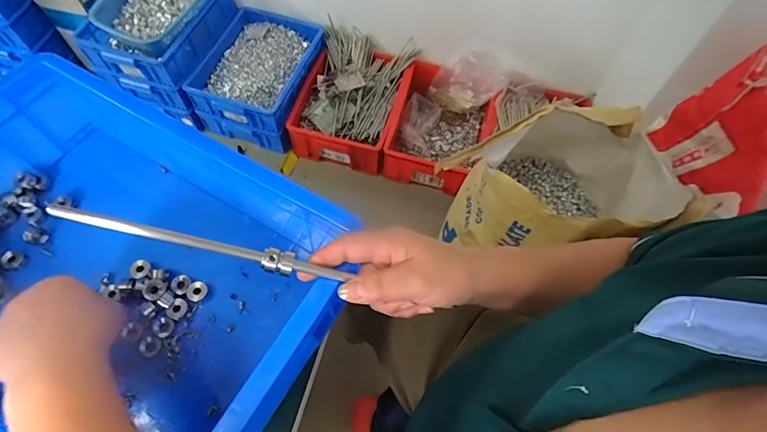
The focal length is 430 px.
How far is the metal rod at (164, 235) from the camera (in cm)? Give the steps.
Edges: (50, 204), (350, 278)
True span ≈ 22.5 cm
Span in the image = √((350 - 50)² + (278 - 204)²) = 309 px
Depth = focal length · true span / span in the image = 430 · 22.5 / 309 = 31.3 cm
